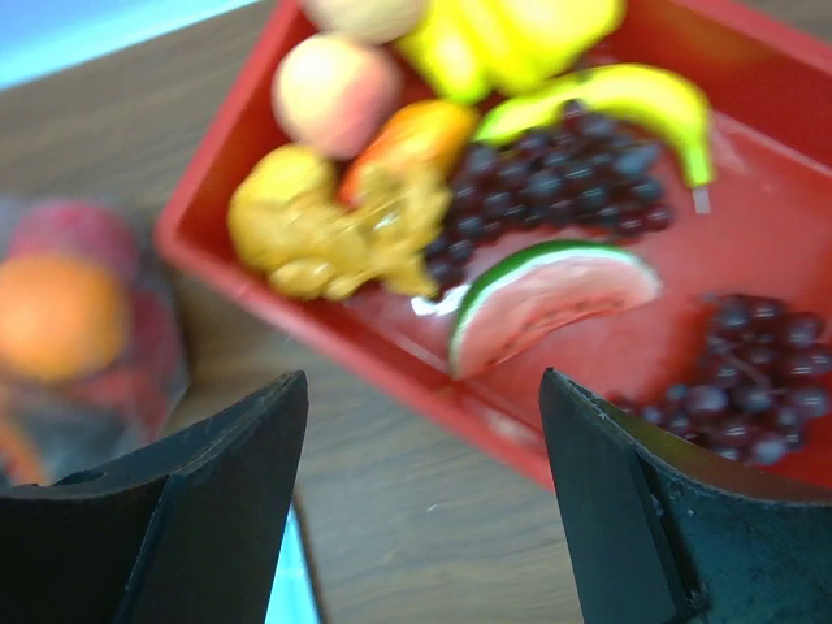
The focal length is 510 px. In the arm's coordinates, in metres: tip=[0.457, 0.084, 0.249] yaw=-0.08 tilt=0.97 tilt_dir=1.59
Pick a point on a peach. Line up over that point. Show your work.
Peach: at (336, 87)
Where the gripper would land: (466, 370)
Gap right in the image: about -0.073 m
Gap up in the image: about 0.172 m
Image right, in the arm's axes = (cos(yaw), sin(yaw)) = (cos(-0.08), sin(-0.08)) = (0.997, -0.080)
Image up, in the arm's axes = (-sin(yaw), cos(yaw)) = (0.080, 0.997)
Move = gap right * image right + gap up * image up = -0.073 * (0.997, -0.080) + 0.172 * (0.080, 0.997) = (-0.059, 0.177) m
Goal = tip + move = (0.457, 0.084) + (-0.059, 0.177) = (0.398, 0.261) m
Distance to move = sqrt((-0.059)^2 + 0.177^2) = 0.187 m
Lined up before moving (within 0.02 m)? 0.187 >= 0.02, so no
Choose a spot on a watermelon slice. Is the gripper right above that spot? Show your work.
Watermelon slice: at (553, 285)
Where the gripper would land: (466, 370)
Gap right in the image: about 0.059 m
Gap up in the image: about 0.056 m
Image right, in the arm's axes = (cos(yaw), sin(yaw)) = (cos(-0.08), sin(-0.08)) = (0.997, -0.080)
Image up, in the arm's axes = (-sin(yaw), cos(yaw)) = (0.080, 0.997)
Move = gap right * image right + gap up * image up = 0.059 * (0.997, -0.080) + 0.056 * (0.080, 0.997) = (0.063, 0.051) m
Goal = tip + move = (0.457, 0.084) + (0.063, 0.051) = (0.520, 0.135) m
Distance to move = sqrt(0.063^2 + 0.051^2) = 0.081 m
Lined up (within 0.02 m)? 0.081 >= 0.02, so no
